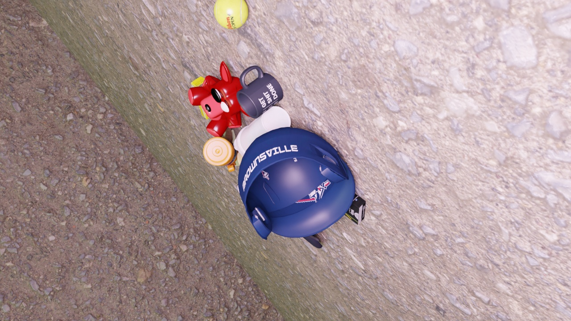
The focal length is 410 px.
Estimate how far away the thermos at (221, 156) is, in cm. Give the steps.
Edge pixels: (206, 141), (234, 171)
Actual span across the view ≈ 11.6 cm
Span in the image = sqrt((234 - 206)^2 + (171 - 141)^2) = 41 px
Distance from the camera = focal length * actual span / span in the image = 410 * 11.6 / 41 = 116.0 cm
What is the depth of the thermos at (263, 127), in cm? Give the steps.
Edge pixels: (233, 145), (287, 113)
Actual span across the view ≈ 16.0 cm
Span in the image = sqrt((287 - 233)^2 + (145 - 113)^2) = 63 px
Distance from the camera = focal length * actual span / span in the image = 410 * 16.0 / 63 = 104.1 cm
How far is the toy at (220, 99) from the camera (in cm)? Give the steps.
Edge pixels: (207, 75), (239, 127)
Actual span across the view ≈ 15.9 cm
Span in the image = sqrt((239 - 207)^2 + (127 - 75)^2) = 61 px
Distance from the camera = focal length * actual span / span in the image = 410 * 15.9 / 61 = 106.9 cm
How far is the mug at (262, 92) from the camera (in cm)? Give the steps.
Edge pixels: (243, 71), (271, 107)
Actual span across the view ≈ 10.0 cm
Span in the image = sqrt((271 - 243)^2 + (107 - 71)^2) = 46 px
Distance from the camera = focal length * actual span / span in the image = 410 * 10.0 / 46 = 89.1 cm
